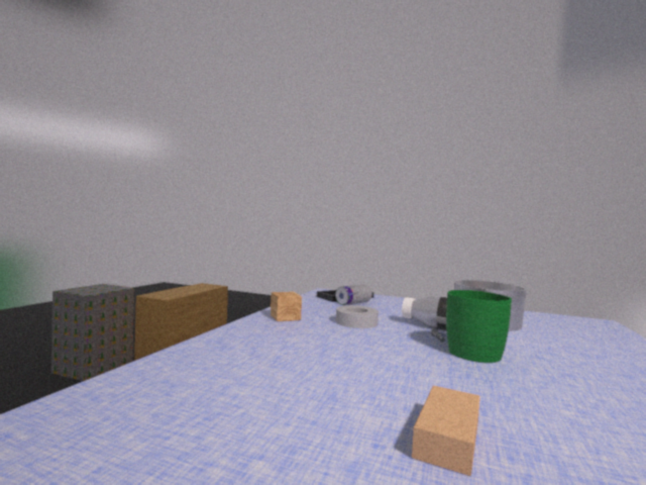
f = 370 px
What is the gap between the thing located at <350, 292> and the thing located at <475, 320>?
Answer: ~23 cm
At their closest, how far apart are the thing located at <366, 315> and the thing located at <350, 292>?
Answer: ~8 cm
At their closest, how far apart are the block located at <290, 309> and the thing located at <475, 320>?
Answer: ~20 cm
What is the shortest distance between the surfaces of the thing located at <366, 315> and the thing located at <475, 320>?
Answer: ~11 cm
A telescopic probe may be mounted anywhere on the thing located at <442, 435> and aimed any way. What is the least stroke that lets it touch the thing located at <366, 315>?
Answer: ~23 cm
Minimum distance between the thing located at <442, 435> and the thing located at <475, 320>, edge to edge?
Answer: ~13 cm
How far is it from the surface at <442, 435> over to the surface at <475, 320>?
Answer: ~20 cm
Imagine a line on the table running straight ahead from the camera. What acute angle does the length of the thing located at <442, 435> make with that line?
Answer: ~25°
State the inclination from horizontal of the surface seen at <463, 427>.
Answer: ~0°
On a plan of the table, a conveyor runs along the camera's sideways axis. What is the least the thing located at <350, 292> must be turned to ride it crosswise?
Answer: ~50°
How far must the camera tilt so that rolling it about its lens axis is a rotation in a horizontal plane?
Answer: ~87°
